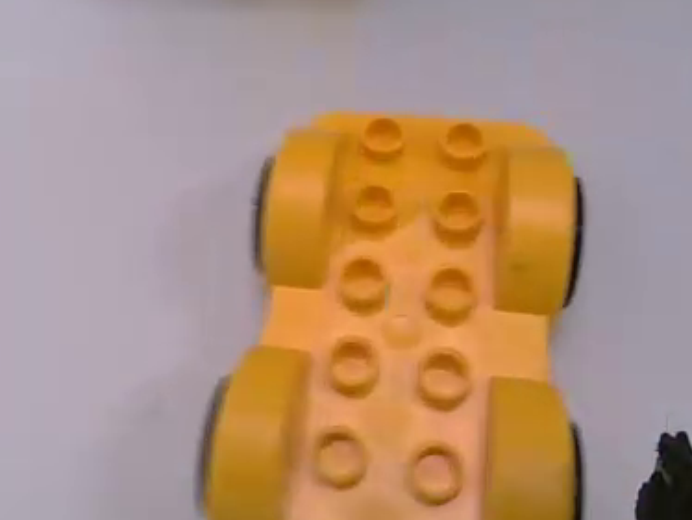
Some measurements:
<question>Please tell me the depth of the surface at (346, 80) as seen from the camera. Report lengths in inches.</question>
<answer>7.1 inches</answer>
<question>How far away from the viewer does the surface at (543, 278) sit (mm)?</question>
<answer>129 millimeters</answer>
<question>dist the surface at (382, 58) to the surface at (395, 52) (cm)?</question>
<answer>0.4 centimeters</answer>
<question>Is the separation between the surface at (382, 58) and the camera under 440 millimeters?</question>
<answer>yes</answer>
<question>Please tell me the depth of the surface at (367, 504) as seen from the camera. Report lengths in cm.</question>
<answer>11.7 centimeters</answer>
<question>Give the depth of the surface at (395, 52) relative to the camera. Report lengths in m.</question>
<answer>0.184 meters</answer>
